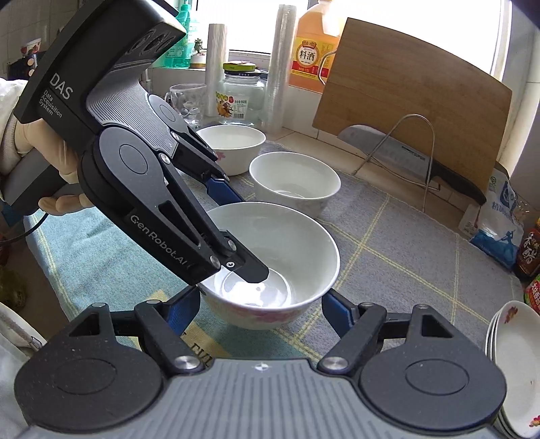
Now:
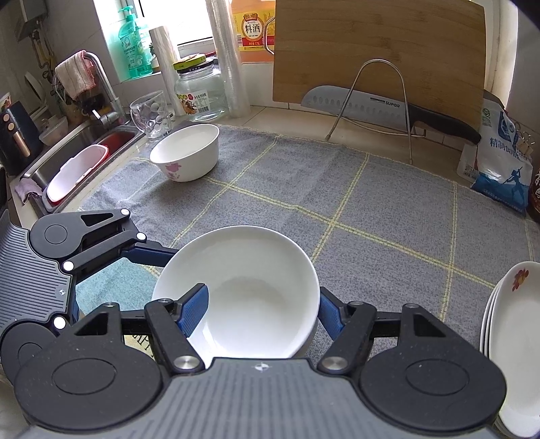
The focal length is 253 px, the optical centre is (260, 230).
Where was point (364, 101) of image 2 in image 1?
[396, 148]
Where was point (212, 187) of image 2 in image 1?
[246, 187]
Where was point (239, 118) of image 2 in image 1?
[268, 134]
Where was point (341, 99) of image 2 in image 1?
[376, 141]
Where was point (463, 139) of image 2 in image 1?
[471, 199]
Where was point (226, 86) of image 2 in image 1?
[267, 101]
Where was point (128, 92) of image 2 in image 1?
[158, 79]
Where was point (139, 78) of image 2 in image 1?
[173, 69]
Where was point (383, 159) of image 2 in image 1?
[400, 202]
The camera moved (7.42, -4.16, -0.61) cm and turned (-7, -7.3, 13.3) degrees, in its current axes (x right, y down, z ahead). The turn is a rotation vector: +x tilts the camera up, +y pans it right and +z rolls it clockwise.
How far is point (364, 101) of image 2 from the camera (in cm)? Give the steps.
Match in image 1: (396, 148)
Lens distortion: too large to triangulate
Depth ≈ 32.5 cm
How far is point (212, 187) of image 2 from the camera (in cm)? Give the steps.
Match in image 1: (246, 187)
Lens distortion: small
Without the rotation = (246, 187) rotated by (7, 7.3, -13.3) degrees = (265, 155)
Parallax in x = 265 - 212 = 53 px
Pixels from centre = 265 - 260 = 5 px
Depth = (focal length * move right - pixels from centre * move ahead) / parallax = (253 * 7.42 - 5 * (-0.61)) / 53 = (1877.26 - (-3.05)) / 53 = 1880.31 / 53 = 35.5 cm
